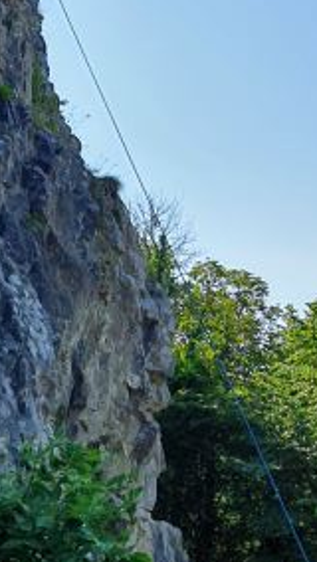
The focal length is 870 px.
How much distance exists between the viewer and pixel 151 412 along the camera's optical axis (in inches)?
530

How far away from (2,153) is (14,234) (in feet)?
3.03

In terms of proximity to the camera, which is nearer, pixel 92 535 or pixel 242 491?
pixel 92 535

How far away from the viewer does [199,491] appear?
1181 inches

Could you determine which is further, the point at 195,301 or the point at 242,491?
the point at 195,301

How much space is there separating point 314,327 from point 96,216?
20.6 metres

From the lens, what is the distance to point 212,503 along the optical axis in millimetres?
29896

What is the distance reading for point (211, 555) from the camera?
96.1 ft

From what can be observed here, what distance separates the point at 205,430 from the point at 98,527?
26.3 metres

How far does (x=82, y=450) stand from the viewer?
4022mm

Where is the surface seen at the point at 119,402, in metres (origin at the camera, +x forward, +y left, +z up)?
(12.06, 0.54, -1.67)

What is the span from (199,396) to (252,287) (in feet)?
33.1

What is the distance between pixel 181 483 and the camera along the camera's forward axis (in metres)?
30.0

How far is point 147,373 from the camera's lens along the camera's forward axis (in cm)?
1309

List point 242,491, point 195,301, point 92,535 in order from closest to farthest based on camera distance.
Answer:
point 92,535
point 242,491
point 195,301

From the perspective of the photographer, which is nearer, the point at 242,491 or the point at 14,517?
the point at 14,517

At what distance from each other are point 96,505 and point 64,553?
0.79 feet

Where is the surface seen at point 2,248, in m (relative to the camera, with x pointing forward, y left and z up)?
(8.93, 1.61, 0.34)

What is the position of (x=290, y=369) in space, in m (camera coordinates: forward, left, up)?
(32.20, -4.69, -3.15)

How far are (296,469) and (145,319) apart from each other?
16.9m

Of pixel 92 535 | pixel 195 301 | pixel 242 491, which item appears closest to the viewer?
pixel 92 535

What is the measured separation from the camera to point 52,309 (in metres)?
9.72

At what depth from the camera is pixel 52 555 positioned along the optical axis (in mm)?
3583
